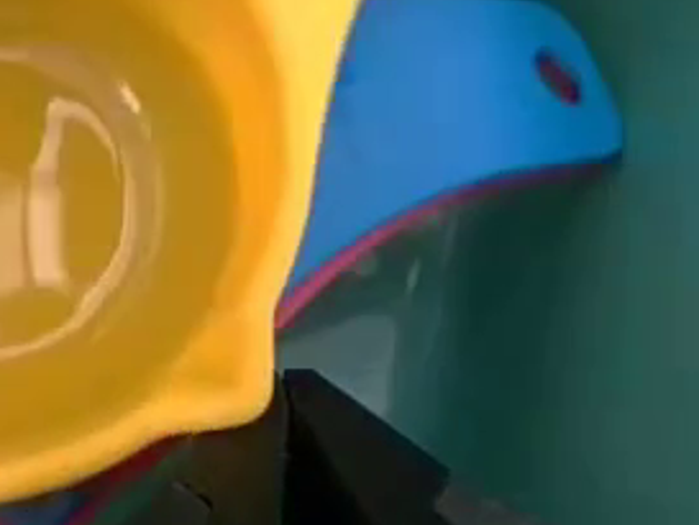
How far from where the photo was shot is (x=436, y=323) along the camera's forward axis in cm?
16.8

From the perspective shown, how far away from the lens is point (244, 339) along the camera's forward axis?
8.3 cm

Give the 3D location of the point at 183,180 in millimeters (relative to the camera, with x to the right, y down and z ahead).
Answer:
(-21, -10, 103)

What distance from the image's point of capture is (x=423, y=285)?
0.556 feet

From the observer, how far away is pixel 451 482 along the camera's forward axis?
0.076 metres

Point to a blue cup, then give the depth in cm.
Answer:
(462, 90), 12.6 cm

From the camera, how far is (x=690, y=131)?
13.4cm

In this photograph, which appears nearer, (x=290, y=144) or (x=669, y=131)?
(x=290, y=144)

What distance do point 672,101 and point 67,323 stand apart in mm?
98

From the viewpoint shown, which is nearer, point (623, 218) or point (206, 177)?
point (206, 177)

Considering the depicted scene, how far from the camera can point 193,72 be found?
10.0cm

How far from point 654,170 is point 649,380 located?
0.110 feet

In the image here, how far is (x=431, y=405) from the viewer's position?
6.42 inches

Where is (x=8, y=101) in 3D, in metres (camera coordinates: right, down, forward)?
(-0.044, -0.021, 0.102)

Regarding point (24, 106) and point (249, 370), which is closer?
point (249, 370)

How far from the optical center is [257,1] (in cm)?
8.8

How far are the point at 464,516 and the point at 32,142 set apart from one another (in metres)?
0.070

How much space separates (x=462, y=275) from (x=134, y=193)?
8.2 centimetres
